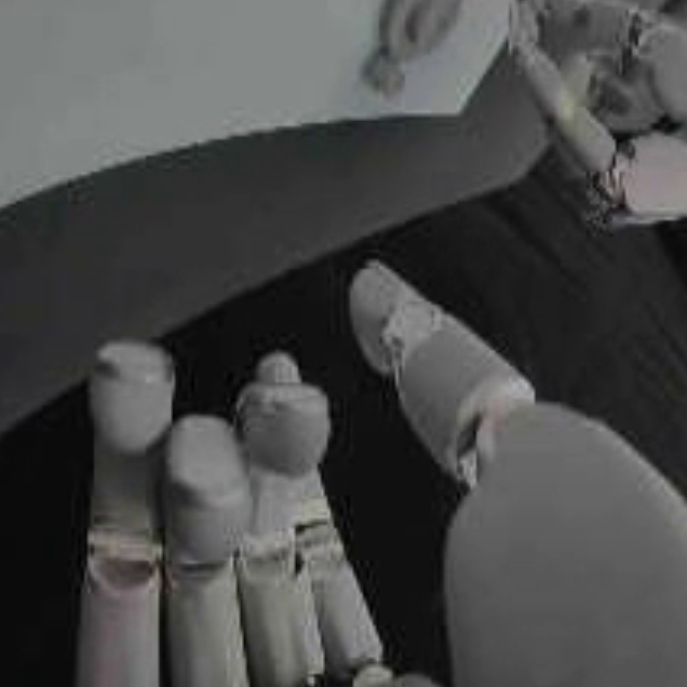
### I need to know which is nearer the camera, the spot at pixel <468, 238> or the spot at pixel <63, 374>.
the spot at pixel <63, 374>

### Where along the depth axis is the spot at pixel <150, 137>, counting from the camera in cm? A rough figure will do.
20 cm

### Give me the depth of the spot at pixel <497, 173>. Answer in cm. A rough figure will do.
66 cm

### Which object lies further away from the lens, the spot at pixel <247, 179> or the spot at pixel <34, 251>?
the spot at pixel <247, 179>

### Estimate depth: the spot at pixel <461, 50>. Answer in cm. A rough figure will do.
32 cm

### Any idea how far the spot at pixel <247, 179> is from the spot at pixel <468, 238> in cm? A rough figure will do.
142 cm

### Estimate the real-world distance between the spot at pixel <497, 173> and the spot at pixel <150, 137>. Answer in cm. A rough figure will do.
59 cm

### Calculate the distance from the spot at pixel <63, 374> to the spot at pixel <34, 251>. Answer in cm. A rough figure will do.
10 cm

